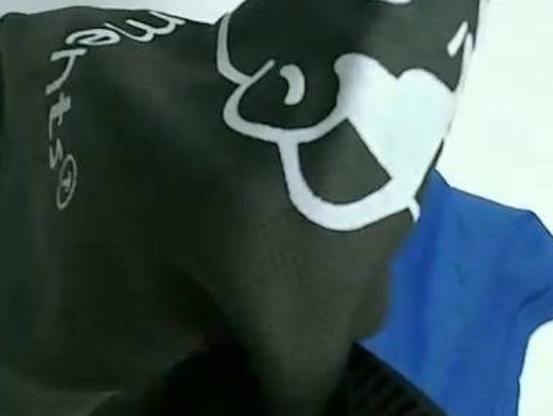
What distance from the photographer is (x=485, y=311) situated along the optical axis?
288 millimetres

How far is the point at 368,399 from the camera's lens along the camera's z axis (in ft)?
0.35

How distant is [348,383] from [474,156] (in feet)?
0.72

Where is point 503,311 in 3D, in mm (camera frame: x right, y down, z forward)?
(104, 47, 291)

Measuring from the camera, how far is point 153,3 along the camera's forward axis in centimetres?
27.9

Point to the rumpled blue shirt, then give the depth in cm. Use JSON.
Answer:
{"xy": [480, 304], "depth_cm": 28.6}

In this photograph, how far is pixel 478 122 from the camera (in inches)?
12.29

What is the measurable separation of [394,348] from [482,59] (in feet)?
0.49

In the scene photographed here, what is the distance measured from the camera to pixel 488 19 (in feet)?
1.05

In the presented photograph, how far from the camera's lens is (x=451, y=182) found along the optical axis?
0.30m

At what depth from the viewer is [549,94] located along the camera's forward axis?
1.060ft

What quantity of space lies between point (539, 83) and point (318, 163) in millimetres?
261

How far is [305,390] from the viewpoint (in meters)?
0.11

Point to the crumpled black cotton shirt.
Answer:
[160, 204]

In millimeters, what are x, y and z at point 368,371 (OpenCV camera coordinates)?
(17, 30, 117)

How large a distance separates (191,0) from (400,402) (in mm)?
220
